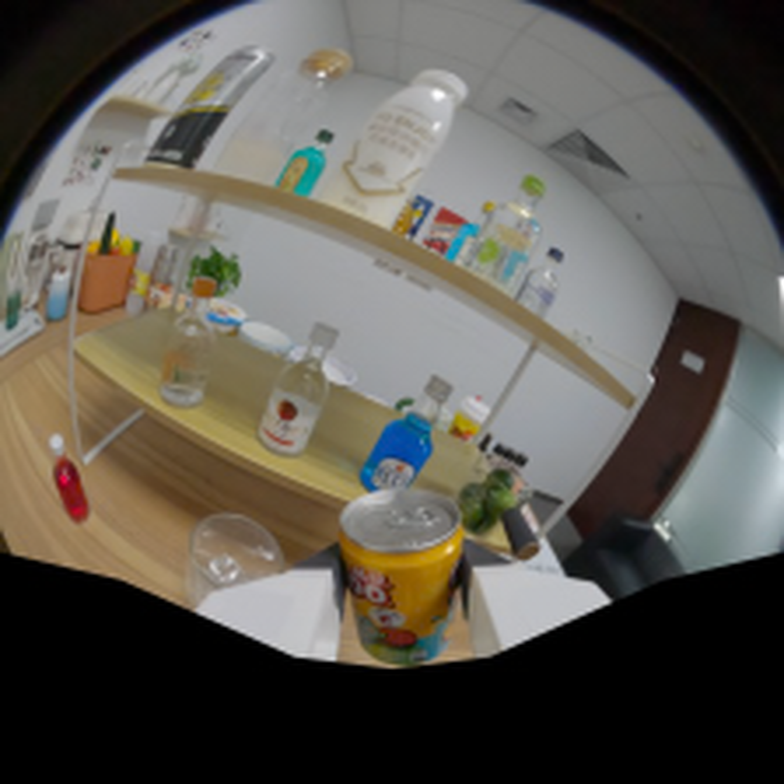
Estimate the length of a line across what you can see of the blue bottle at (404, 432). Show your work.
Actual size ≈ 3.8 cm
Edge pixels: (387, 423), (433, 449)
Size in pixels = √((433 − 387)² + (449 − 423)²) = 53 px
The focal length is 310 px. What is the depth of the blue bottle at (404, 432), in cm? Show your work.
Depth = focal length × actual size ÷ size in pixels = 310 × 3.8 ÷ 53 = 22.2 cm
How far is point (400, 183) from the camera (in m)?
0.149
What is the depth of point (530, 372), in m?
2.127
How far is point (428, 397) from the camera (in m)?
0.211
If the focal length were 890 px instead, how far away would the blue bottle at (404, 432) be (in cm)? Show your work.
Depth = focal length × actual size ÷ size in pixels = 890 × 3.8 ÷ 53 = 63.8 cm
